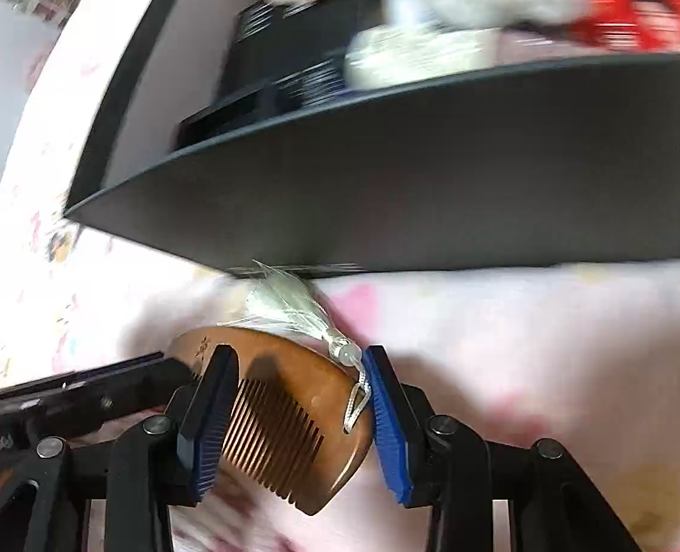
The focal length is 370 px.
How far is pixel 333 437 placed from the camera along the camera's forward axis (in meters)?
0.109

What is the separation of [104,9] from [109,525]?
72.1 centimetres

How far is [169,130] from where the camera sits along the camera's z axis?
13.8cm

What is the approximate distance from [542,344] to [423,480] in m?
0.072

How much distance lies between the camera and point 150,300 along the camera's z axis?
21.7 centimetres

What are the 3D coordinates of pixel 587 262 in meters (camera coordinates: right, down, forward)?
(0.091, -0.004, 0.114)

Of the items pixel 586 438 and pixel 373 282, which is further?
pixel 373 282

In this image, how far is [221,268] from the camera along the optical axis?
16.1 centimetres

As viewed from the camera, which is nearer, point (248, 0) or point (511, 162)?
point (511, 162)

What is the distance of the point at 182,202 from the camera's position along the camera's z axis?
9.9 cm

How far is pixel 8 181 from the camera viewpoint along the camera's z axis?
51.9 centimetres

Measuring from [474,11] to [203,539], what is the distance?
0.785 ft

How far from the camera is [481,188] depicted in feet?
0.271

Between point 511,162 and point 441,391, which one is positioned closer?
point 511,162

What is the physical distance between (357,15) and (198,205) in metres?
0.128

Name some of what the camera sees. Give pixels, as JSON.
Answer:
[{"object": "glossy red printed packet", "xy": [656, 4]}, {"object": "pale silky thread tassel", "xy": [286, 307]}]

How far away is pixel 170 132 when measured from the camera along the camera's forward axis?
0.454 feet

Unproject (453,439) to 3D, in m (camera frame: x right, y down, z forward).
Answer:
(0.025, 0.035, 0.072)
